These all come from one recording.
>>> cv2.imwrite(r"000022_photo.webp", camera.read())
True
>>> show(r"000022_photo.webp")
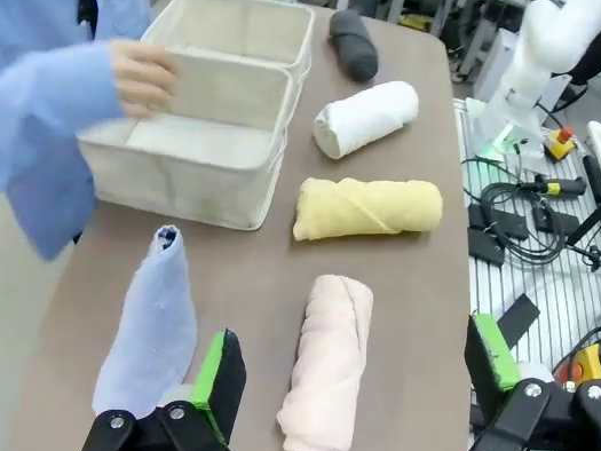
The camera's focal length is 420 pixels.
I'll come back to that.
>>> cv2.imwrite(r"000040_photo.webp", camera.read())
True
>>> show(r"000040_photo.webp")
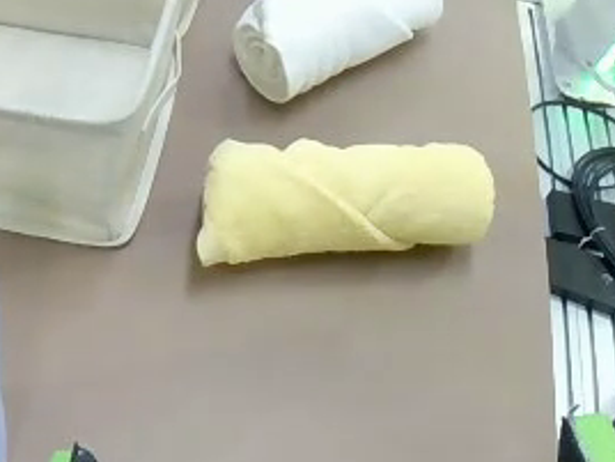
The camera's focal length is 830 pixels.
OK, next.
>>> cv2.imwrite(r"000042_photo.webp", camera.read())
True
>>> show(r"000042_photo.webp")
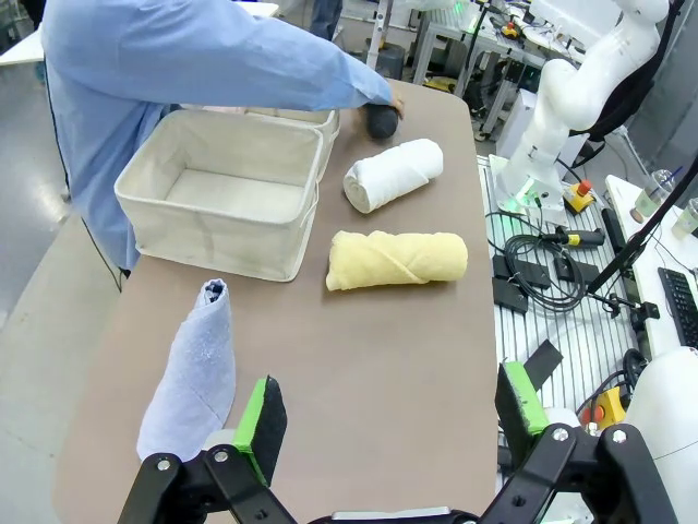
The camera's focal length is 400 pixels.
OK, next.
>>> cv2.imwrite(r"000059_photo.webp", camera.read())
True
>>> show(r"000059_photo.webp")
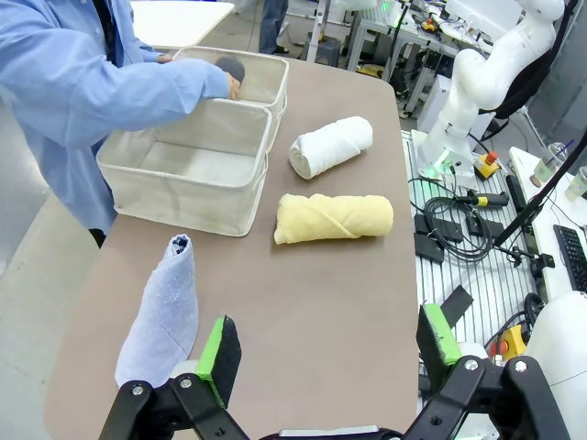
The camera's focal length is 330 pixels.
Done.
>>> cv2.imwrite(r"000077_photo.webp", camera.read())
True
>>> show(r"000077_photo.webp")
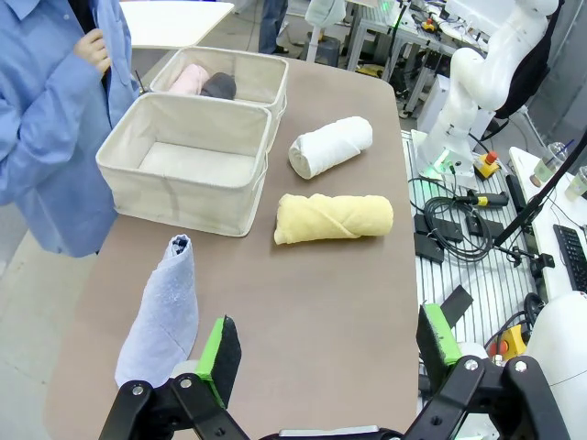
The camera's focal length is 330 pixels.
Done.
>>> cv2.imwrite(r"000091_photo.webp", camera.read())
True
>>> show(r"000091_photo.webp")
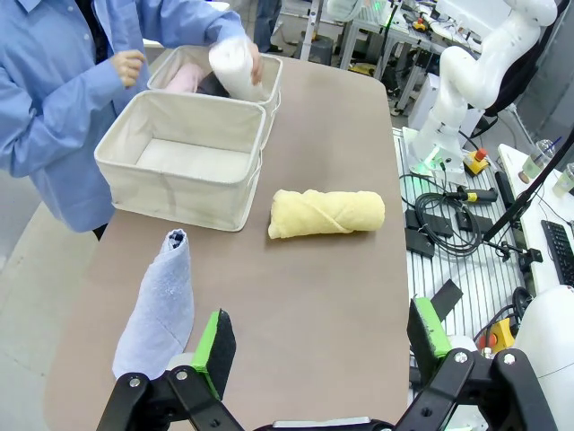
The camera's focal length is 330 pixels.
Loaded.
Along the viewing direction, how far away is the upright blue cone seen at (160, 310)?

approx. 40.5 cm

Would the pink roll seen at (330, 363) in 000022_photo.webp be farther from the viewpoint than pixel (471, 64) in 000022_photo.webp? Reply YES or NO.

NO

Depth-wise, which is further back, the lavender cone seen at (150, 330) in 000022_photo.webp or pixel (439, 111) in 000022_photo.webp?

pixel (439, 111) in 000022_photo.webp

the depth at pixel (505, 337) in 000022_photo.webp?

approx. 70.5 cm

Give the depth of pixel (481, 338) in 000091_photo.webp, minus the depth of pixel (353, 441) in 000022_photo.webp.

20.6 cm

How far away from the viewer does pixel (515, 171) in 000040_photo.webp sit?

approx. 73.2 cm

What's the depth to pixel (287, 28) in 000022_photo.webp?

approx. 77.5 cm

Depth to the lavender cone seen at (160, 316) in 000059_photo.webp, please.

approx. 40.3 cm

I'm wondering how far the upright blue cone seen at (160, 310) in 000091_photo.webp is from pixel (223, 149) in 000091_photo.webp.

approx. 42.1 cm

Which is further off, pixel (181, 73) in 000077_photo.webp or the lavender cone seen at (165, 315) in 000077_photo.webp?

pixel (181, 73) in 000077_photo.webp

